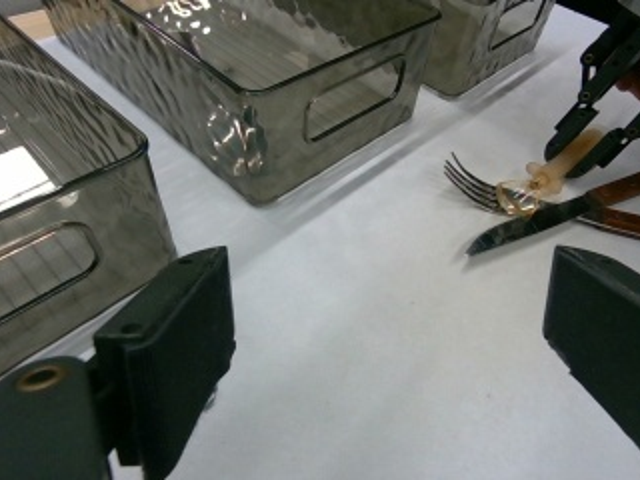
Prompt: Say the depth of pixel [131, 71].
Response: 28.2 centimetres

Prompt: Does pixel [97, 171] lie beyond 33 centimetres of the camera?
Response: No

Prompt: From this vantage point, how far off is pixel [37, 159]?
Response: 27.0 centimetres

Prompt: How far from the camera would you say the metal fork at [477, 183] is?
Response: 27.6 centimetres

